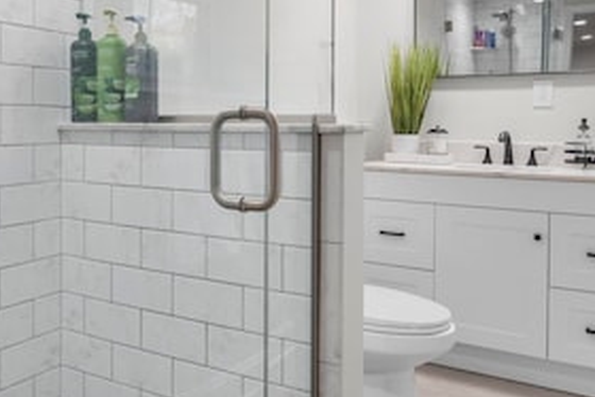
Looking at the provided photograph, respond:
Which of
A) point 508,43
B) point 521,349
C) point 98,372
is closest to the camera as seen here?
point 98,372

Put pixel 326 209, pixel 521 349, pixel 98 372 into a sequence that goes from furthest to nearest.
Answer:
1. pixel 521 349
2. pixel 98 372
3. pixel 326 209

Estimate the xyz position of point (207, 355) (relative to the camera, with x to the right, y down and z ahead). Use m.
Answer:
(-0.23, 0.38, 1.53)

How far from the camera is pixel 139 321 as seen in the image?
1610 mm

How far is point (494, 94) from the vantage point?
3245mm

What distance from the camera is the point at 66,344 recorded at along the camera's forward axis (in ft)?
5.58

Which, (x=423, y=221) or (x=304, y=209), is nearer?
(x=304, y=209)

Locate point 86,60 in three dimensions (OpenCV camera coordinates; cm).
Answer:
(-62, -41, 168)

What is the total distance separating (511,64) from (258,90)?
202 cm

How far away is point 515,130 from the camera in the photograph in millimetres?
3212

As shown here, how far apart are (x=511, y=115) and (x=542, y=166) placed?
0.32m

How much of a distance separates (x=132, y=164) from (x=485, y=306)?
1.75 metres

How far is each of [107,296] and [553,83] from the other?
249cm

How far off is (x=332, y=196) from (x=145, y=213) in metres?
0.52

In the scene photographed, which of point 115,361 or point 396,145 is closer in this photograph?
point 115,361

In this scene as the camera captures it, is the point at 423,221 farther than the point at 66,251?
Yes

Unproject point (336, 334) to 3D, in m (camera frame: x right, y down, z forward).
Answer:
(0.08, 0.30, 1.42)

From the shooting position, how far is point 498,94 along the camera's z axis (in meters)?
3.23

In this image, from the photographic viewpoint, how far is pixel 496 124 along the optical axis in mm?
3253

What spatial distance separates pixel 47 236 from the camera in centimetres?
166

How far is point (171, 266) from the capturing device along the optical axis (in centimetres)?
156

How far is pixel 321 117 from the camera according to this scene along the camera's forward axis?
1.46 m

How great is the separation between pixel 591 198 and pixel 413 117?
110 cm
